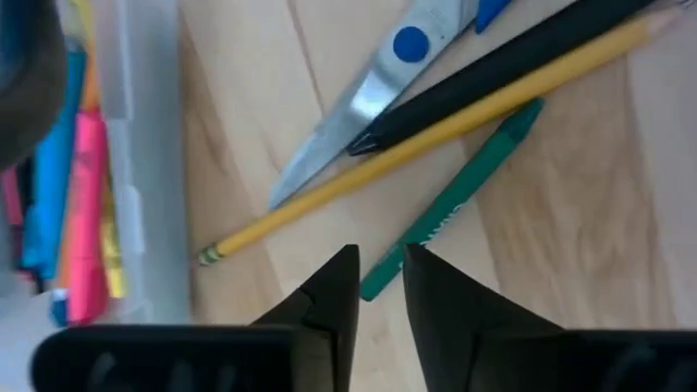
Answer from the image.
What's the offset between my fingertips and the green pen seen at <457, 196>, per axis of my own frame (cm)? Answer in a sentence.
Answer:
The move is 2.5 cm right, 1.7 cm up and 1.2 cm forward.
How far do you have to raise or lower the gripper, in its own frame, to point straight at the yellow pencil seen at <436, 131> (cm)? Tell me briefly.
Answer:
Go 3.8 cm up.
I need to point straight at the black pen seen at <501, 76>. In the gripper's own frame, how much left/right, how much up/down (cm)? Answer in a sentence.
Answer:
It's 3.2 cm right and 5.4 cm up in the gripper's frame.
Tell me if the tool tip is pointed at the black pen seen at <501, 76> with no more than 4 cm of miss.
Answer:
no
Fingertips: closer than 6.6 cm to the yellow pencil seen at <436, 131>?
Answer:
yes
